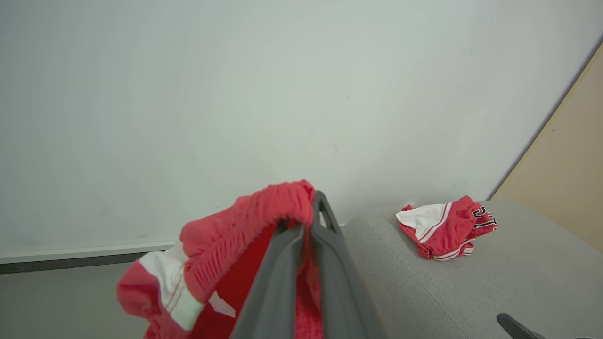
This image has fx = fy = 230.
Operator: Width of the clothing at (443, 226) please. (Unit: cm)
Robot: 13.9cm
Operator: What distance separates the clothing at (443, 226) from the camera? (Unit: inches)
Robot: 21.8in
